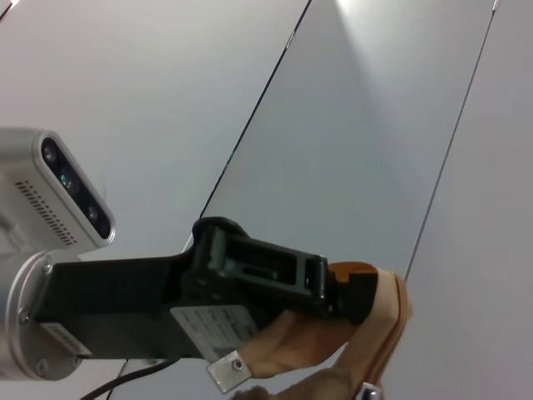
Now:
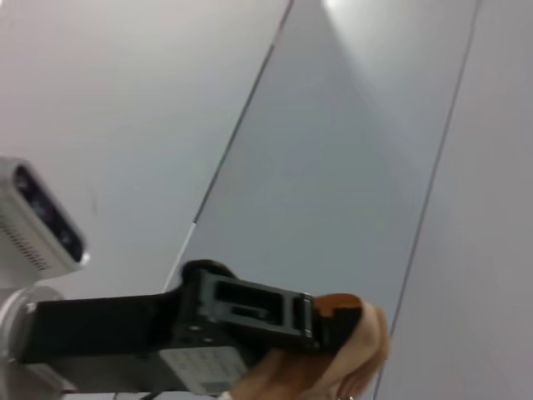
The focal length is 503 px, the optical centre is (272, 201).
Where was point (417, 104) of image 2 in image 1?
[428, 107]
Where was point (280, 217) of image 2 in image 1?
[287, 216]
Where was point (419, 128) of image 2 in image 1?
[429, 131]
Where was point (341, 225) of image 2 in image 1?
[349, 224]
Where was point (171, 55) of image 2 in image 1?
[186, 52]
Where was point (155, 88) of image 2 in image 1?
[168, 84]
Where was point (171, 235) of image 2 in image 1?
[179, 230]
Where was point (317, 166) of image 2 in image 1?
[326, 166]
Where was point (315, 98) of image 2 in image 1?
[326, 100]
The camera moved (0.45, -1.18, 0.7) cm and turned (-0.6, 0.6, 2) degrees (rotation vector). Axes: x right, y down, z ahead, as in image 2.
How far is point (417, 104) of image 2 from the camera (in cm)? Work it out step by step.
Match in image 1: (428, 107)
Lens distortion: small
Corrected for the turn = (428, 107) rotated by (0.6, -0.6, -2) degrees = (419, 97)
Disparity in y = 97 − 104 = -7 px, too small to triangulate
Depth by eye ≈ 71.9 cm
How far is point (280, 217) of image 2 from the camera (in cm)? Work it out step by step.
Match in image 1: (287, 216)
Lens distortion: small
Corrected for the turn = (287, 216) rotated by (0.6, -0.6, -2) degrees = (282, 210)
Disparity in y = 210 − 217 = -7 px, too small to triangulate
Depth by eye ≈ 77.0 cm
